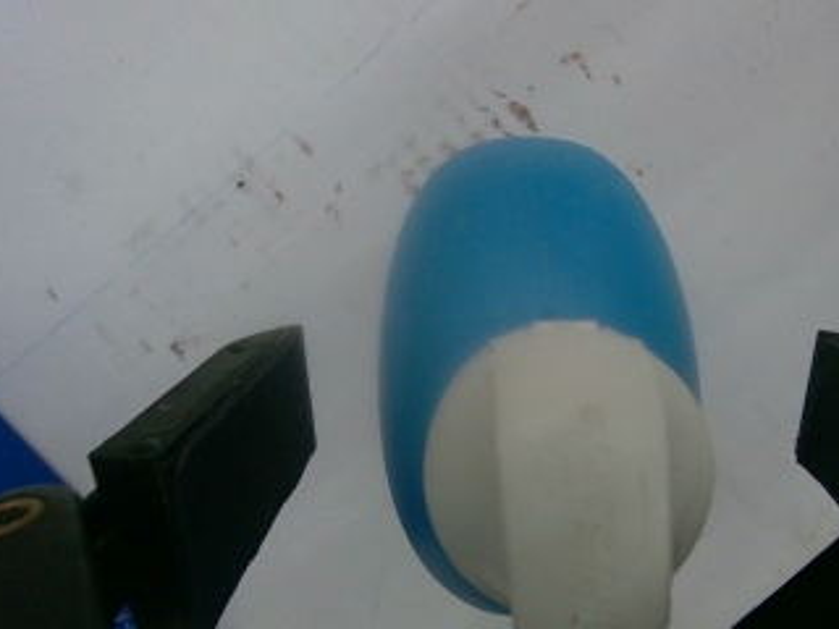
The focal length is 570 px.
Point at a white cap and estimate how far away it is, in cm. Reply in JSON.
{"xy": [570, 473], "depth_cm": 5.5}
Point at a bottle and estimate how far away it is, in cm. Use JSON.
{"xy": [546, 444], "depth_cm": 5.6}
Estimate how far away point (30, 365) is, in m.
0.244
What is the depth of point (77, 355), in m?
0.244
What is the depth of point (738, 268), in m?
0.253
